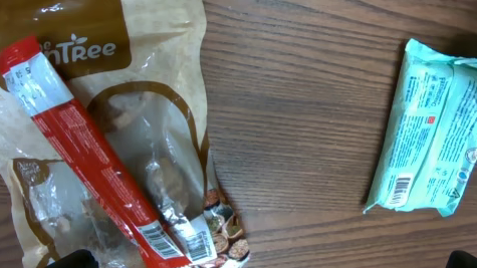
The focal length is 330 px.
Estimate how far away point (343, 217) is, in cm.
27.4
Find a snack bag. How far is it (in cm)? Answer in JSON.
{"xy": [115, 22], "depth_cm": 17.8}
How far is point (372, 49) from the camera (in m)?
0.225
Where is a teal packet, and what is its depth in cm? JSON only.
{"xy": [452, 87], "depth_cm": 21.8}
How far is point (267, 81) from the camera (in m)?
0.221
